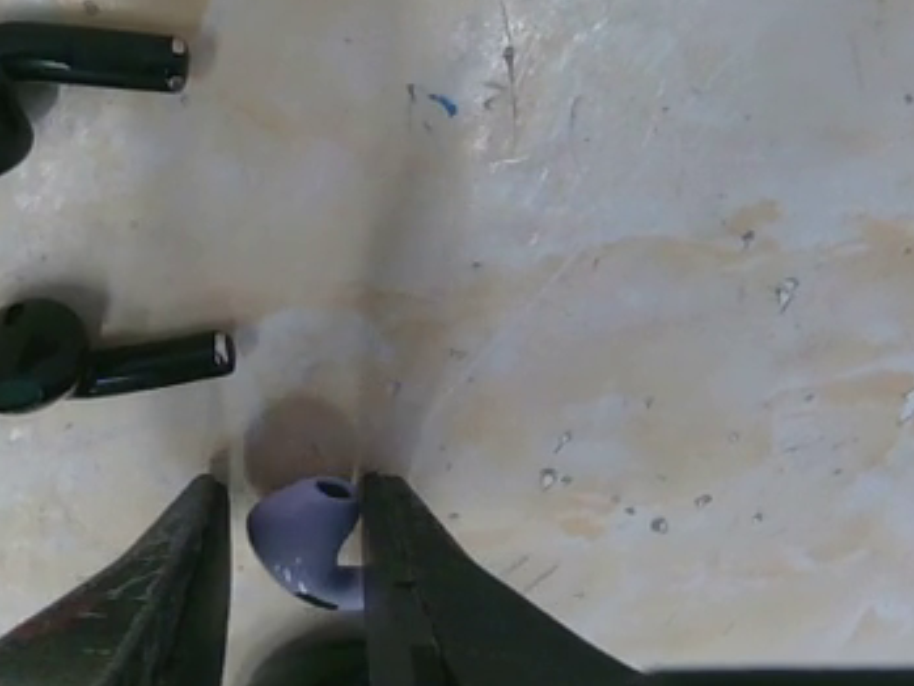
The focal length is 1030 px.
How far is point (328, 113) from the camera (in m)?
0.117
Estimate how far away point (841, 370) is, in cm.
14.1
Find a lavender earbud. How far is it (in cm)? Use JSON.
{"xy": [302, 527], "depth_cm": 14.4}
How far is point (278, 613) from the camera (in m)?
0.164
